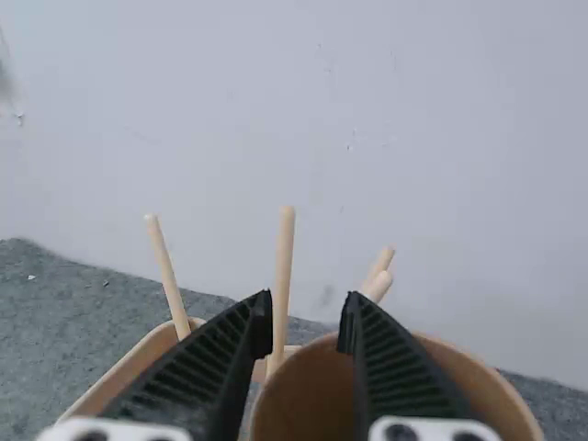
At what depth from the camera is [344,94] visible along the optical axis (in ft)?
0.956

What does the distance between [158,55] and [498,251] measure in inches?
11.88

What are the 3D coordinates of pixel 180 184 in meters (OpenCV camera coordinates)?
(-0.115, -0.035, 0.391)

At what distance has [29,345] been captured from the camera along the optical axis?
1.275 ft

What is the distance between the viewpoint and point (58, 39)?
1.164 feet

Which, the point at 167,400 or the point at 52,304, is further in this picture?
the point at 52,304

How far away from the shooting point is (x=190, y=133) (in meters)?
0.357

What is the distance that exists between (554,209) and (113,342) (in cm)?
38.2

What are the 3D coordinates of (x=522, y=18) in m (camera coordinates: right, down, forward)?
(0.123, -0.113, 0.232)

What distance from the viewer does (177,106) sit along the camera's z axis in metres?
0.347

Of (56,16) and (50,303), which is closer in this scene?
(56,16)

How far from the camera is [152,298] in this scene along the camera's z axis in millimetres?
442

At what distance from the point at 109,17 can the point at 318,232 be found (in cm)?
24.1

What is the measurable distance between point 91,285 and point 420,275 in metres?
0.355

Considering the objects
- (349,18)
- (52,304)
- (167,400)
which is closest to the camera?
(167,400)

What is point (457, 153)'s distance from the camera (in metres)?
0.283

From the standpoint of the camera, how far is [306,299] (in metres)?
0.411
